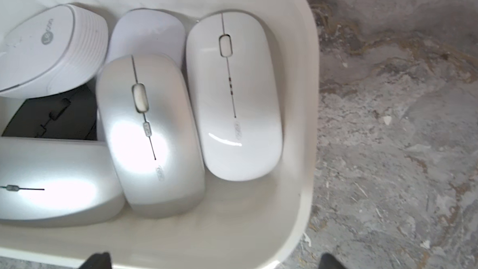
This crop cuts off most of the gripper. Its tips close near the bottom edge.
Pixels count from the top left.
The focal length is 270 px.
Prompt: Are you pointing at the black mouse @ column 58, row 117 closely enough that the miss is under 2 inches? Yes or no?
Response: No

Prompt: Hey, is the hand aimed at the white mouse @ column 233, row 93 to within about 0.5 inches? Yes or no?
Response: No

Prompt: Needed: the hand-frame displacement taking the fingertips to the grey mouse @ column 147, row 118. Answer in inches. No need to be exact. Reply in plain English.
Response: 2 inches to the left, 0 inches up and 3 inches forward from the fingertips.

